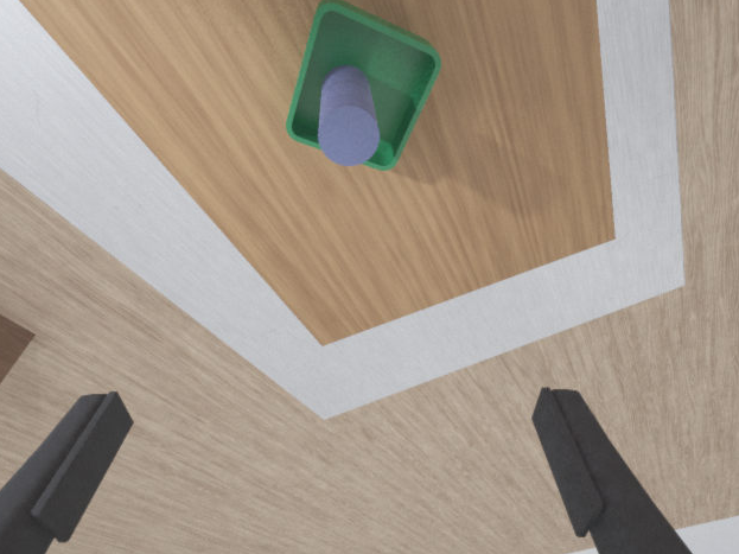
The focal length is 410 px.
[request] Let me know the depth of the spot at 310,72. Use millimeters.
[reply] About 310 millimeters.
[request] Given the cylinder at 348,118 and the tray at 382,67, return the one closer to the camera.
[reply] The cylinder is nearer the lens.
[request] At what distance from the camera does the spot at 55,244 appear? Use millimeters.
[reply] The spot at 55,244 sits about 1229 millimeters away.
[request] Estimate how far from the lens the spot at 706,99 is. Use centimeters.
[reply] Maybe 106.3 centimeters.
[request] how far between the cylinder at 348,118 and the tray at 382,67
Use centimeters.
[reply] Looks like 9.4 centimeters.
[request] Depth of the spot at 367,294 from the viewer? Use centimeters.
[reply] I'd estimate 46.6 centimeters.
